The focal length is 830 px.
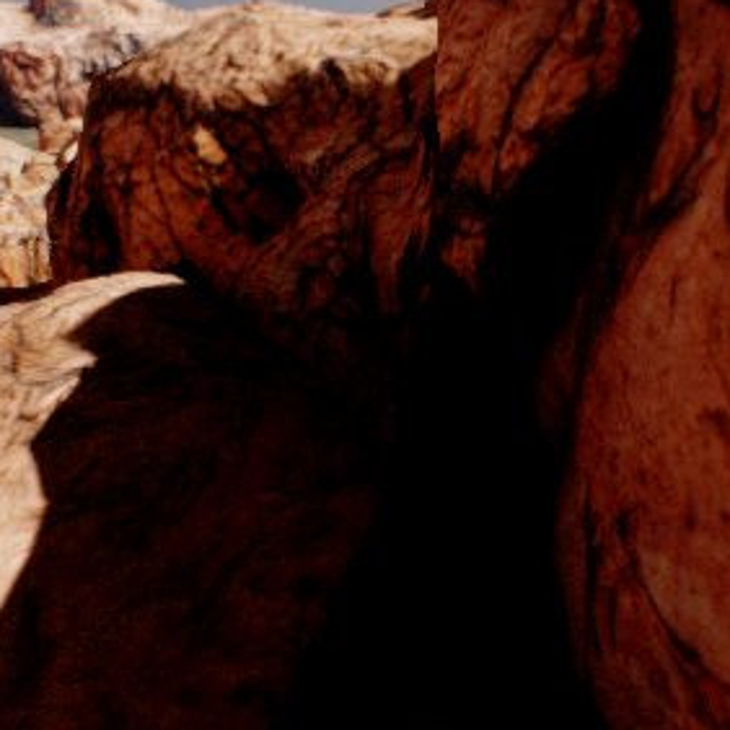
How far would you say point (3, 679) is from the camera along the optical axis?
8.91m

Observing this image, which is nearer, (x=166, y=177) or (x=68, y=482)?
(x=68, y=482)

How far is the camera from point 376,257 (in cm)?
1510

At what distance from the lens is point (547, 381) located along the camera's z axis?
12418mm

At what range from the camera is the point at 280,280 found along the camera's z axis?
1645 centimetres

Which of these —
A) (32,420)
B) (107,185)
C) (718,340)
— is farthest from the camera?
(107,185)

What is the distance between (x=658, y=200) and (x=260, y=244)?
10614mm

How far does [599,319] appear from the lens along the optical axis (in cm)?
1022

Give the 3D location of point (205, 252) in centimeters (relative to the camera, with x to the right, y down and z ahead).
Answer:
(-359, -259, 1892)

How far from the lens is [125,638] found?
927 centimetres

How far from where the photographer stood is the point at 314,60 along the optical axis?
59.0 ft

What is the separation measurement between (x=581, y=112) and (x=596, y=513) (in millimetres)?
4715

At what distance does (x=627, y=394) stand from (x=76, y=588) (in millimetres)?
6647

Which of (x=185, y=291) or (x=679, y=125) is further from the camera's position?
(x=185, y=291)

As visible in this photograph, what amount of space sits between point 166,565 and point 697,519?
236 inches

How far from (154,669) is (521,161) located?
7430 mm

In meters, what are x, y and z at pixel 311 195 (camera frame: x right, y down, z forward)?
(-1.05, -3.46, 16.82)

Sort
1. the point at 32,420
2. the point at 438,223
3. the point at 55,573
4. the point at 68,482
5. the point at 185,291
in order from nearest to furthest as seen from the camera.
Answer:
the point at 55,573
the point at 68,482
the point at 32,420
the point at 438,223
the point at 185,291

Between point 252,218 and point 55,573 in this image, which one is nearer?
point 55,573

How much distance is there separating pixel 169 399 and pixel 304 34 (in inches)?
432

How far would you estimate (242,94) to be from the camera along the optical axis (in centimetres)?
1839

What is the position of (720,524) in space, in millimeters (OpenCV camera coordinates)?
(2999, 1329, 6886)

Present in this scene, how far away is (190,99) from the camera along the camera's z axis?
18954 mm
